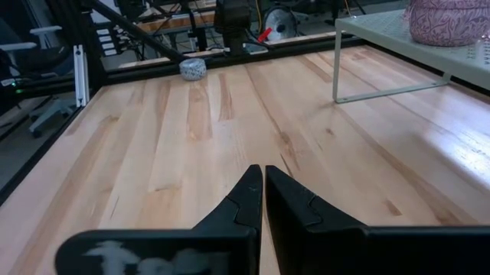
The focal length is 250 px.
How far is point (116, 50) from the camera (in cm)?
163.0
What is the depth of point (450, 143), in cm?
31.8
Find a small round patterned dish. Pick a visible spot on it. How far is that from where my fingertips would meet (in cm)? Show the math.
Where the fingertips would meet: at (267, 178), depth: about 10.9 cm
Small round patterned dish: at (193, 65), depth: about 59.0 cm
Ahead = object depth - fingertip depth = 59.0 - 10.9 = 48.1 cm
Right of the fingertips: about -13.0 cm
Down from the fingertips: about -18.7 cm
Distance = sqrt(ahead^2 + right^2 + down^2) = sqrt(48.1^2 + (-13.0)^2 + (-18.7)^2) = 53.2 cm
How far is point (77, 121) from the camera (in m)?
0.481
